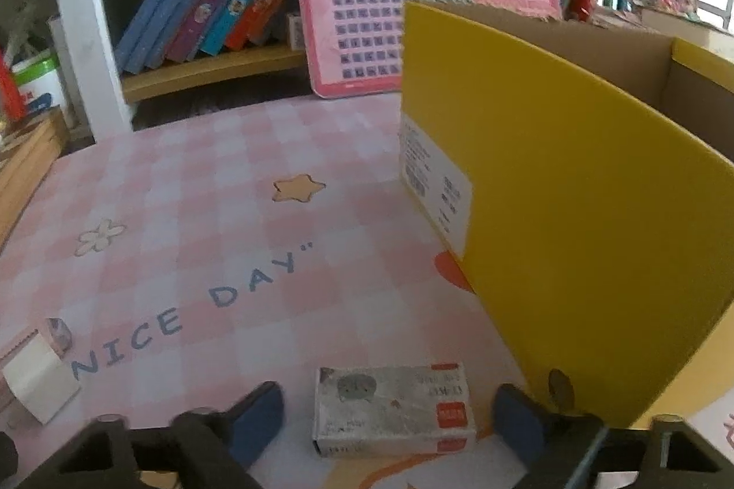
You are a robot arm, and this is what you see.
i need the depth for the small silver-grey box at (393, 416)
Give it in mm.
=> about 148 mm
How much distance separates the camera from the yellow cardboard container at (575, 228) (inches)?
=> about 4.6 in
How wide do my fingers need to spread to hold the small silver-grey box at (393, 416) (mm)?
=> about 33 mm
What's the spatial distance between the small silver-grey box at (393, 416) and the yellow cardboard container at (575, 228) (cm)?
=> about 8.8 cm
